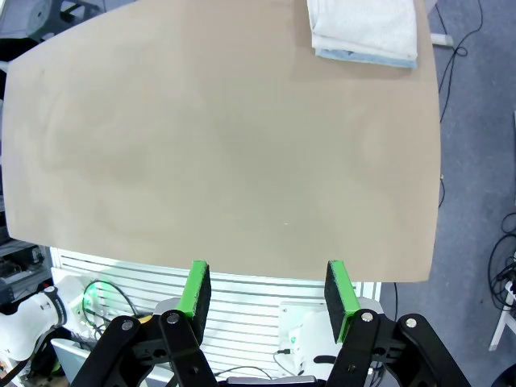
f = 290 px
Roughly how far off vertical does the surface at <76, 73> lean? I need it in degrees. 90
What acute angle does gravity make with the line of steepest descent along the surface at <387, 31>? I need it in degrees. 84
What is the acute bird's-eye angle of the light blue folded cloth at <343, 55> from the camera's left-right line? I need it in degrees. 5
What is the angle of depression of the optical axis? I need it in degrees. 76
